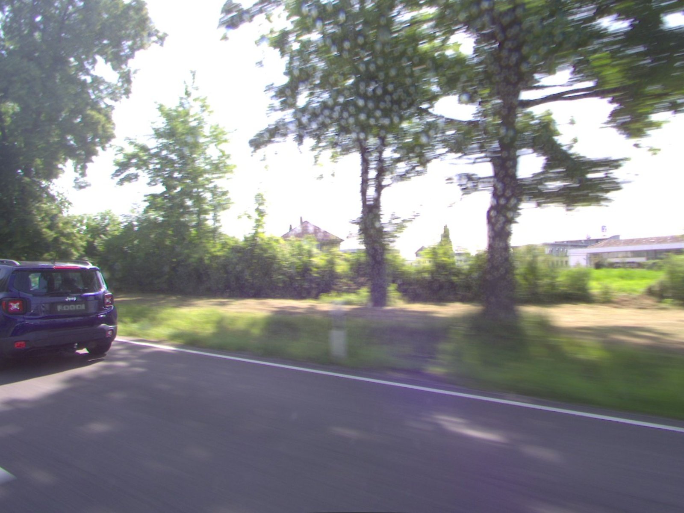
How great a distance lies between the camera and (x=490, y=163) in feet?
28.3

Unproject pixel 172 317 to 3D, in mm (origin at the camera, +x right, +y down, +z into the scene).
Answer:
(-5113, 1795, 12877)

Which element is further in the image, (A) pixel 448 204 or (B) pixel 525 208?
(A) pixel 448 204

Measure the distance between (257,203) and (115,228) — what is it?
899 cm

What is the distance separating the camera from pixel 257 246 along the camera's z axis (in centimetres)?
2195

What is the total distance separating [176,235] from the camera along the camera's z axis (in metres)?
20.6

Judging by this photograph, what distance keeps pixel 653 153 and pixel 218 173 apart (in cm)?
1623

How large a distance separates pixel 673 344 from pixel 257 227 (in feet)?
54.6

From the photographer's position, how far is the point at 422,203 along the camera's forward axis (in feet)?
53.7

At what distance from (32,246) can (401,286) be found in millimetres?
17049

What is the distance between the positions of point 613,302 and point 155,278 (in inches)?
868

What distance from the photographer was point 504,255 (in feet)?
28.2

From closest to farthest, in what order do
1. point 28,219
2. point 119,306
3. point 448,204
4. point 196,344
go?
point 119,306 → point 196,344 → point 448,204 → point 28,219

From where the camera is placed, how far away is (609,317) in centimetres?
1283

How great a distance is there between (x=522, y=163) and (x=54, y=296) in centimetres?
842

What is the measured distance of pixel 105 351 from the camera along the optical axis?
24.5ft

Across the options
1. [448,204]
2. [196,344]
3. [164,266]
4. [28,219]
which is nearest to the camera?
[196,344]

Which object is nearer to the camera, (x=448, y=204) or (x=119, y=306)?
(x=119, y=306)

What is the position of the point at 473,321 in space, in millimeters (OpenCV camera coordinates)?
(2737, 1294, 8605)

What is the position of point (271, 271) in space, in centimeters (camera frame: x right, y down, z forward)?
(-360, 75, 2157)

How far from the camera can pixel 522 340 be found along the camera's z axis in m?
7.73

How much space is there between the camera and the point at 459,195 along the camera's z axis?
898 centimetres

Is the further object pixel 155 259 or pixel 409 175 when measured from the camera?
pixel 155 259
